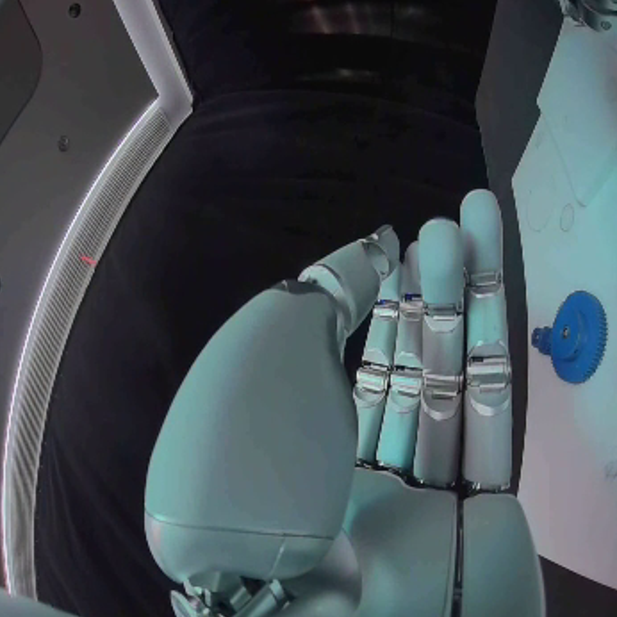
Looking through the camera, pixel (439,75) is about 80.6 centimeters away.
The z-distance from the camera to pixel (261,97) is 117.7 centimeters.
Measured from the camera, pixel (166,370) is 76.0 centimeters away.
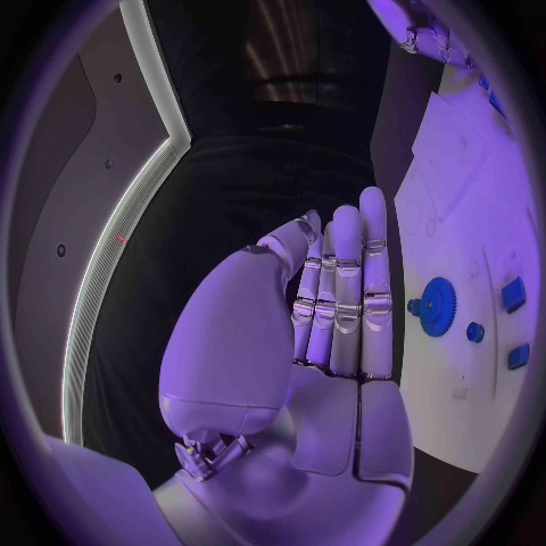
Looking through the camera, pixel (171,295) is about 74.3 centimeters away.
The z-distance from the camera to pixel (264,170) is 93.4 centimeters.
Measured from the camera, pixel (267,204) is 83.2 centimeters away.
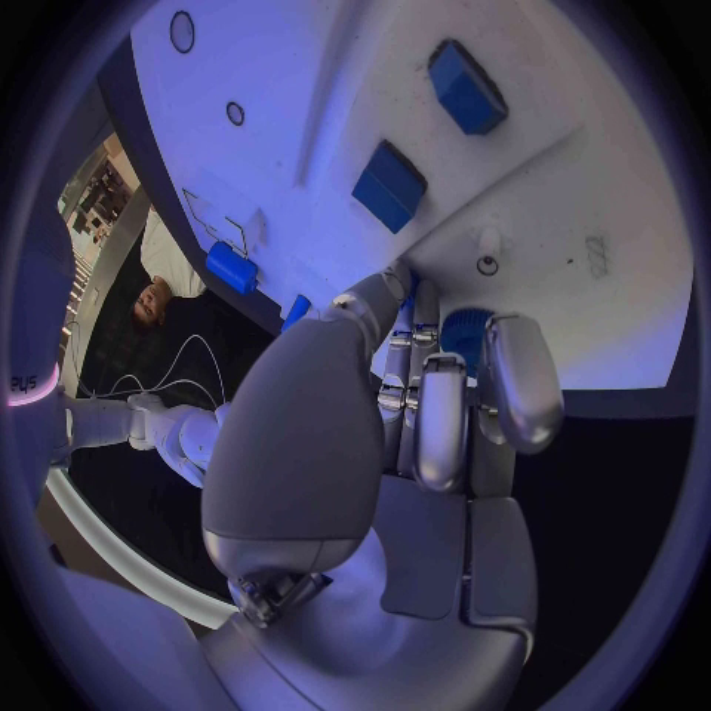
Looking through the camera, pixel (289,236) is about 14.7 centimeters away.
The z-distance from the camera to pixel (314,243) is 13.9 centimeters.
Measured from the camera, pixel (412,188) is 6.2 centimeters away.
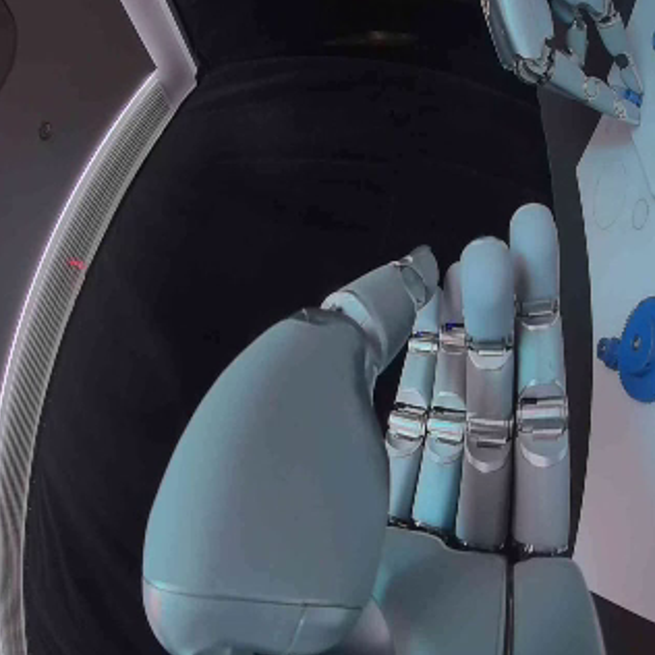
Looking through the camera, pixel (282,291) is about 76.0 centimeters away.
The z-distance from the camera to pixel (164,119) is 128.4 centimeters.
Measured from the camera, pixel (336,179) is 83.3 centimeters away.
